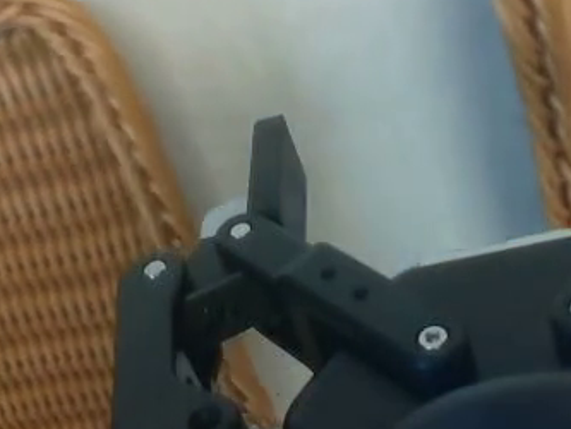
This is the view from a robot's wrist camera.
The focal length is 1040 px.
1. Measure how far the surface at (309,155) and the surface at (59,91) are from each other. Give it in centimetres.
9.5 centimetres
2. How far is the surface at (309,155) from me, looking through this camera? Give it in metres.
0.402 metres
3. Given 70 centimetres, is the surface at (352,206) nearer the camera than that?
yep
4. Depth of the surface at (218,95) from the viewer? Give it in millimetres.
390 millimetres
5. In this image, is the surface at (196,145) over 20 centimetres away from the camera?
yep
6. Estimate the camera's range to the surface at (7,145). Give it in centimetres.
39.9 centimetres
